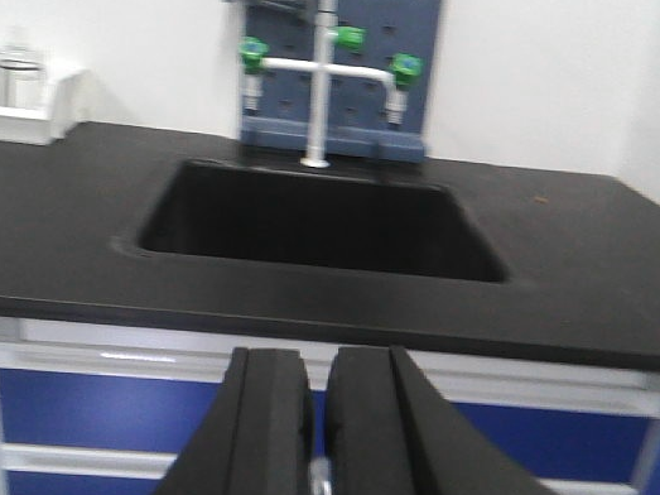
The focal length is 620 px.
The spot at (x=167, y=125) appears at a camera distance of 133 cm.
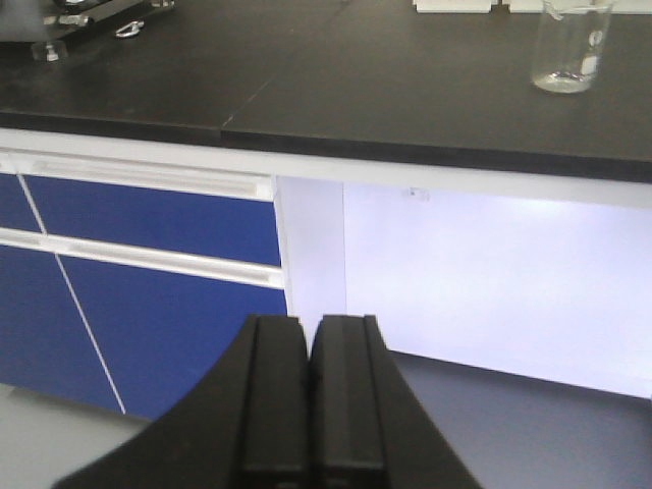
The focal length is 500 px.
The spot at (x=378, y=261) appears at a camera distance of 108 cm.
